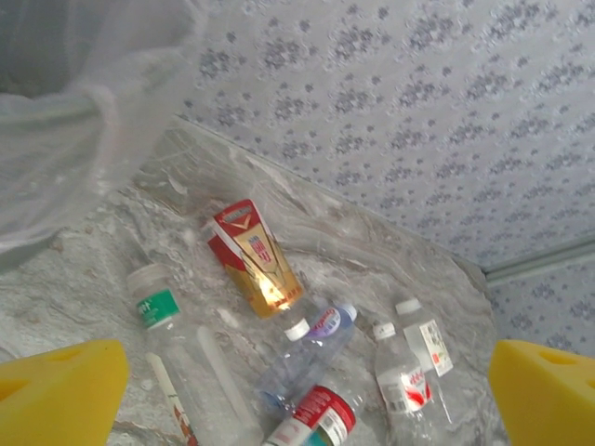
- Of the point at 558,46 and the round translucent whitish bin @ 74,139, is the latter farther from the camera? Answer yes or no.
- no
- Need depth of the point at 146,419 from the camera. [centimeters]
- 35.2 centimetres
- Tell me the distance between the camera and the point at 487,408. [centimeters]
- 70.0 centimetres
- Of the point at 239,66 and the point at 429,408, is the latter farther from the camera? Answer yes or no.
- yes
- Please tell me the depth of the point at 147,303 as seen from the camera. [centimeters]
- 35.7 centimetres
